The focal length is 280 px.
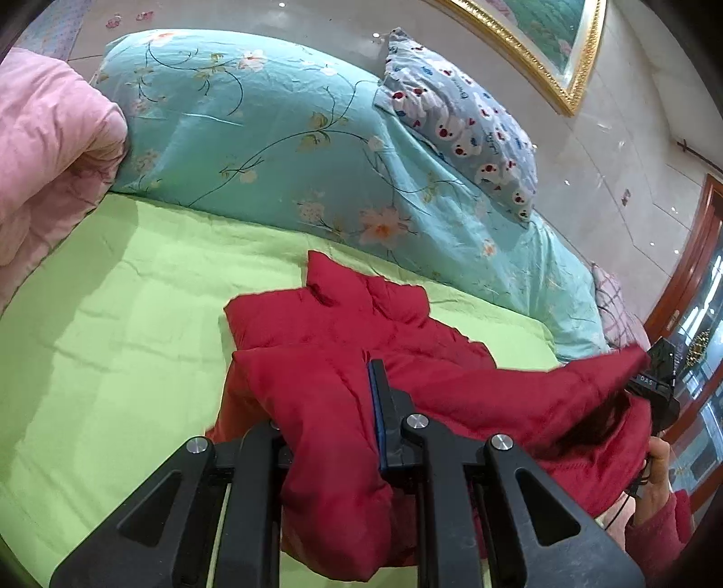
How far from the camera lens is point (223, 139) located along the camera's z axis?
385mm

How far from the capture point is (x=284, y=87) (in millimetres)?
358

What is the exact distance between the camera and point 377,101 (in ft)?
1.35

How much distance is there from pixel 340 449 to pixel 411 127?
56.5cm

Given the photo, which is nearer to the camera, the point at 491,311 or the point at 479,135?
the point at 479,135

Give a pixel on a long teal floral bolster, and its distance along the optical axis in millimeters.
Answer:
(271,136), 403 millimeters

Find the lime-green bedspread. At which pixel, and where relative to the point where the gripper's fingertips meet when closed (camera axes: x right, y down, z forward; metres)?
[113,317], offset (-0.305, -0.008, 0.136)

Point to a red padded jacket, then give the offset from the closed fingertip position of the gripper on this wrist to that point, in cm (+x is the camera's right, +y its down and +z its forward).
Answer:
[362, 317], offset (2.1, -0.3, 29.4)

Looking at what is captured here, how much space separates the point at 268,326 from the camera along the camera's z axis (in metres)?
0.33

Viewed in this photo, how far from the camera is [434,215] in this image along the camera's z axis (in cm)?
56.4

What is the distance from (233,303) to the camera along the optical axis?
346 millimetres

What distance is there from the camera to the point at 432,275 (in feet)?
2.19

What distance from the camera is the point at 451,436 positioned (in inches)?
2.89

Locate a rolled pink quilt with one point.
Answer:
(41, 149)

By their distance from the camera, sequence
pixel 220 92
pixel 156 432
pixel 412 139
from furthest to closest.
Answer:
1. pixel 412 139
2. pixel 220 92
3. pixel 156 432

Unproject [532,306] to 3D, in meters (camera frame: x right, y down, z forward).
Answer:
(0.654, 0.034, 0.835)

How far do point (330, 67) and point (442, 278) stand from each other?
1.783 feet

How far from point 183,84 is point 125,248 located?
0.29m

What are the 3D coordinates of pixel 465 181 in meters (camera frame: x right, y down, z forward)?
(0.274, -0.269, 0.573)

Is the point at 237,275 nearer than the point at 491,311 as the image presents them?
Yes

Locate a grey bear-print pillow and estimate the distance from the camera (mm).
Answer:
[461, 122], 470 mm

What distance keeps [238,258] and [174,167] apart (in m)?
0.21
